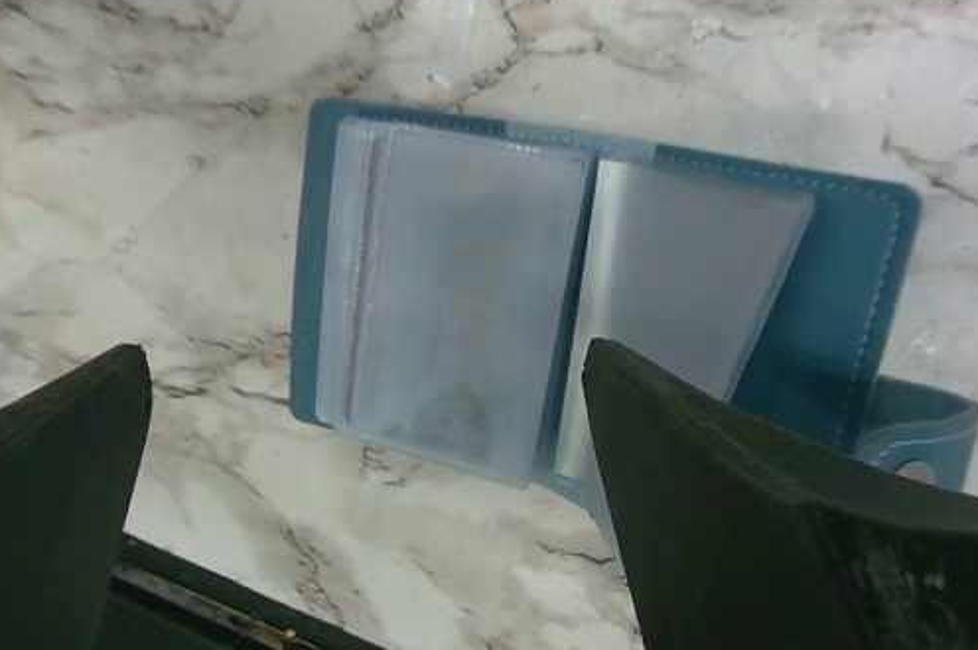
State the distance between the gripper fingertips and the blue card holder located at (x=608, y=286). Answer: approx. 7.7 cm
